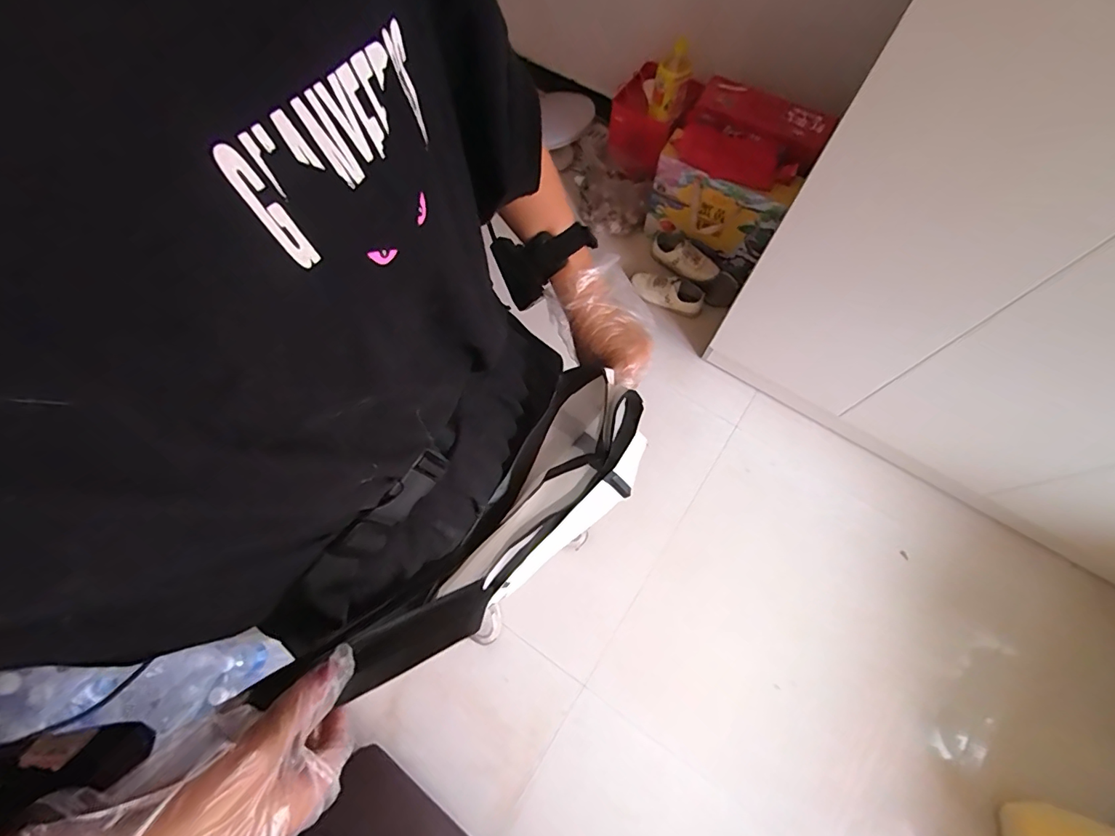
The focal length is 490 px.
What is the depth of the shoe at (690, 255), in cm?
143.1
